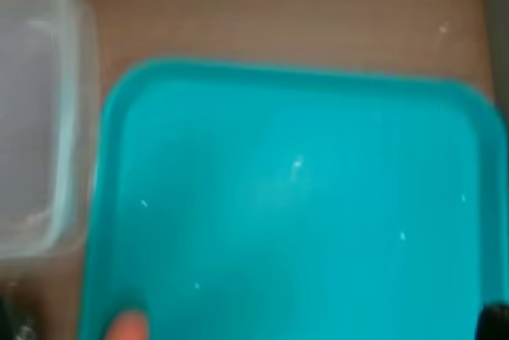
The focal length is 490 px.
<question>lateral delta fingertips to the teal tray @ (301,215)
(Unit: m) Use signs: + is right.</question>
<answer>0.042</answer>
<question>How much reach is still needed along the approach axis to get level with the teal tray? (Unit: m)</question>
<answer>0.232</answer>
